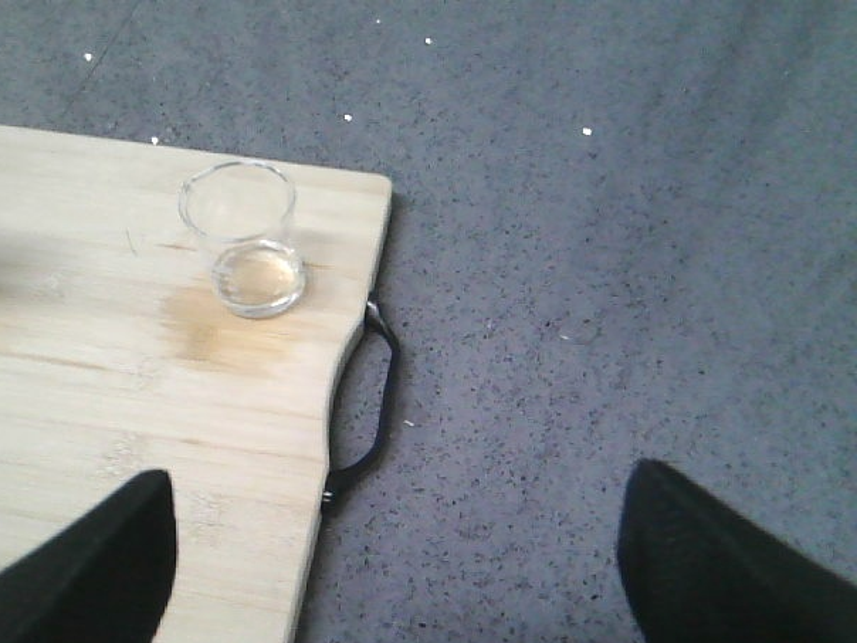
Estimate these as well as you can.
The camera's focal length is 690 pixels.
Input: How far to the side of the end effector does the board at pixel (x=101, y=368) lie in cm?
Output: 13.6 centimeters to the left
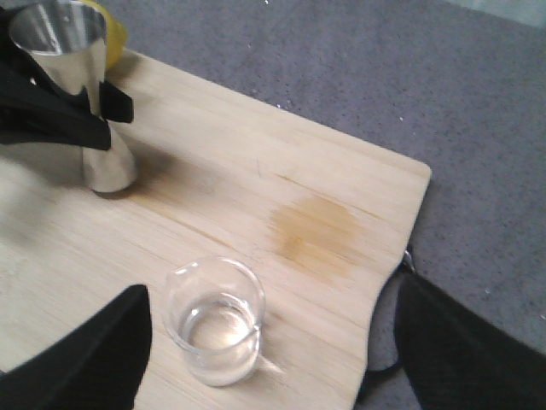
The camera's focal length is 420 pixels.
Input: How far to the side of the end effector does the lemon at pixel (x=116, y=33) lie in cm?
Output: 13.7 centimeters to the left
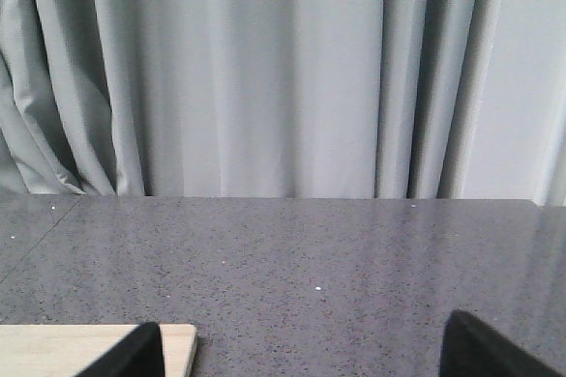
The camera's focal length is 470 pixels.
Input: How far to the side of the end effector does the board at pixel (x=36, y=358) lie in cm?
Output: 20.6 centimeters to the left
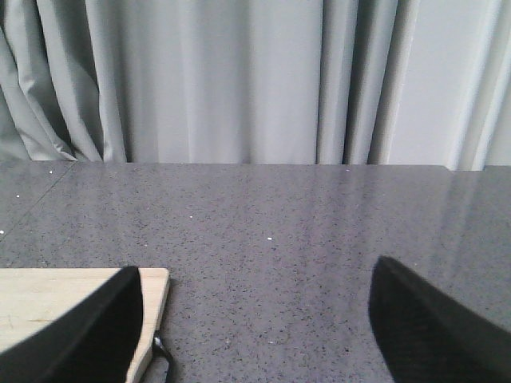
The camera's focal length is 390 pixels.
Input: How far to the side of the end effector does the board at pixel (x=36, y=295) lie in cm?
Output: 20.7 centimeters to the left
